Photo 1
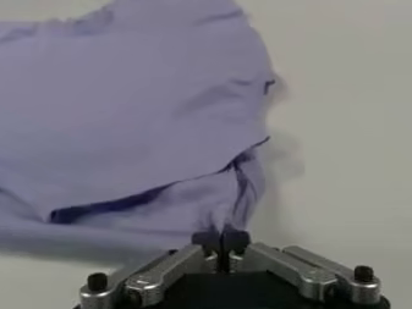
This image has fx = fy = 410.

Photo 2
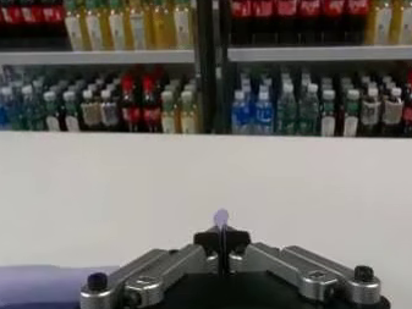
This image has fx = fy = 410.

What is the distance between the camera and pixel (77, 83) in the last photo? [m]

1.587

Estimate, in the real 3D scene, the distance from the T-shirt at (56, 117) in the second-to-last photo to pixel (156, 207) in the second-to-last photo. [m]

0.146

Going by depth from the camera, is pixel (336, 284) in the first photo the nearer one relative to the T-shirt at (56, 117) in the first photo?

Yes.

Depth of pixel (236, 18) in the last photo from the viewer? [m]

1.289

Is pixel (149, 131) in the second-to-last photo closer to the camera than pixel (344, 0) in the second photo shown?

Yes.

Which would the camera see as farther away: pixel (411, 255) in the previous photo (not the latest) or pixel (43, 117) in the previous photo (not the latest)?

pixel (43, 117) in the previous photo (not the latest)

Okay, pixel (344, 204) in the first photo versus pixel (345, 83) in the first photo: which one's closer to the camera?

pixel (344, 204) in the first photo

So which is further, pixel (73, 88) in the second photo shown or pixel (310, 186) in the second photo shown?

pixel (73, 88) in the second photo shown

